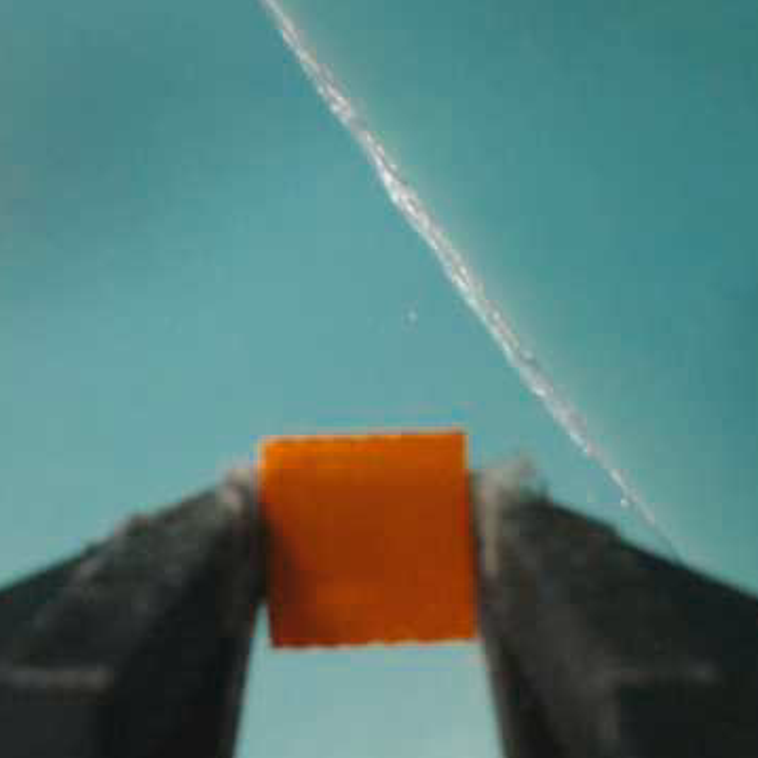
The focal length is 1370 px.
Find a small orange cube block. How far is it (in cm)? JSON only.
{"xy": [366, 537], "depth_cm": 15.3}
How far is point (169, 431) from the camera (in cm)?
32.9
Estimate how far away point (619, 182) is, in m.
0.329
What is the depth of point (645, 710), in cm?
8.9
